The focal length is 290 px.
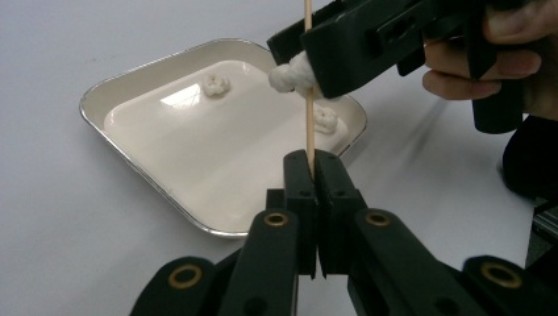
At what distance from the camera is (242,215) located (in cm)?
15.8

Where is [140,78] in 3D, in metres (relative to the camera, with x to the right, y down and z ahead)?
(-0.100, -0.058, 0.205)

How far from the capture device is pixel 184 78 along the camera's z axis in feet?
0.759

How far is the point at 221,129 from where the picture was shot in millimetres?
199

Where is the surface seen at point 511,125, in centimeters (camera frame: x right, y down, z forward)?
(14.2, -2.0, 17.3)

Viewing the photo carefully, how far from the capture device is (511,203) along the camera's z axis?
0.197m

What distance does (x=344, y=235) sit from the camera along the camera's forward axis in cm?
7.4

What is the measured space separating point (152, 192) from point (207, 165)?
0.035 metres

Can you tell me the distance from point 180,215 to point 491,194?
208mm

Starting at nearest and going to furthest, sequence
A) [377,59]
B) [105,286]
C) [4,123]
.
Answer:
[377,59] → [105,286] → [4,123]

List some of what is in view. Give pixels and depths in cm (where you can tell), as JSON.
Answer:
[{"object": "thin wooden skewer", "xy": [309, 127]}, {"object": "tray", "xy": [124, 90], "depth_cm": 19.9}]

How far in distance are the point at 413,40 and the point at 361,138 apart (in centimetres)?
12.3

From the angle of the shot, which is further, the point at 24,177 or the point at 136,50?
the point at 136,50

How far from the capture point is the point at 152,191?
0.527 ft

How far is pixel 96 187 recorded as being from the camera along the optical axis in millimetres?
157

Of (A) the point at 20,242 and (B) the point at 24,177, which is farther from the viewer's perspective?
(B) the point at 24,177

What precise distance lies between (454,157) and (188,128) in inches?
7.90

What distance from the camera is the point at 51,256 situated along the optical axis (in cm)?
13.1
